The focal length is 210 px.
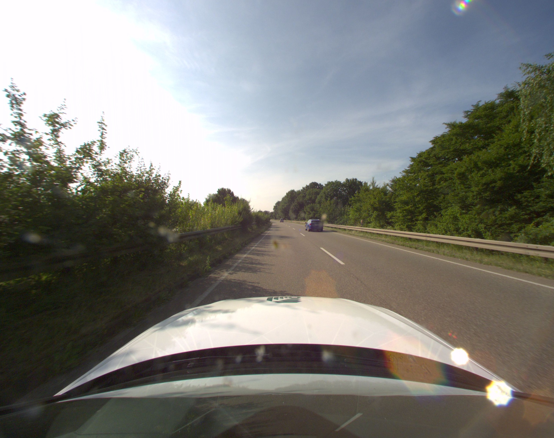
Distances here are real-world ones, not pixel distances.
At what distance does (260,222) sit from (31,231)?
30.5m

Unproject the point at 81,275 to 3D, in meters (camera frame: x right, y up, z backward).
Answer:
(-3.58, -1.03, -3.72)

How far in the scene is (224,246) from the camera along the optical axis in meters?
10.1

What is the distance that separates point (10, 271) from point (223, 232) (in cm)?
1053

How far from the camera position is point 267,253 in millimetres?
9176

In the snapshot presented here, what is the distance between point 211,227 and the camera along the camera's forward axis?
1100cm

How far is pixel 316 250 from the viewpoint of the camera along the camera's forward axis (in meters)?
9.98

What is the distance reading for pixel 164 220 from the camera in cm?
518

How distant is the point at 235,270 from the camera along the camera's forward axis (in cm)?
628

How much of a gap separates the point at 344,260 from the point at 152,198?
241 inches

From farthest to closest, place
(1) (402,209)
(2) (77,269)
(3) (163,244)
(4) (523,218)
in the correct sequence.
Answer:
(1) (402,209)
(4) (523,218)
(3) (163,244)
(2) (77,269)

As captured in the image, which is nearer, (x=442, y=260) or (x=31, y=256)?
(x=31, y=256)

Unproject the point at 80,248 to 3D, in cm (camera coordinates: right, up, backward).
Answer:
(-311, -47, -322)

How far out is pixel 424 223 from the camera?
1477 cm

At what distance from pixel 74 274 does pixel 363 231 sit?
18.2 metres

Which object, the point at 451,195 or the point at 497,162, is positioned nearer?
the point at 497,162

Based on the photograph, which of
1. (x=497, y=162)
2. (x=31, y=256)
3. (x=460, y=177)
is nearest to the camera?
(x=31, y=256)

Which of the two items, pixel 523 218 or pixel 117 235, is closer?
pixel 117 235

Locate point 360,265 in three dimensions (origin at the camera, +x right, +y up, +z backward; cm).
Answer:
(251, -150, -656)

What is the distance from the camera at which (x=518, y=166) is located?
9178mm

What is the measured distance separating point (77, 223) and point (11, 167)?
974 millimetres

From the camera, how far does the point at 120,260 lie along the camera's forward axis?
15.7 ft

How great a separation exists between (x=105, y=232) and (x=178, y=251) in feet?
11.1
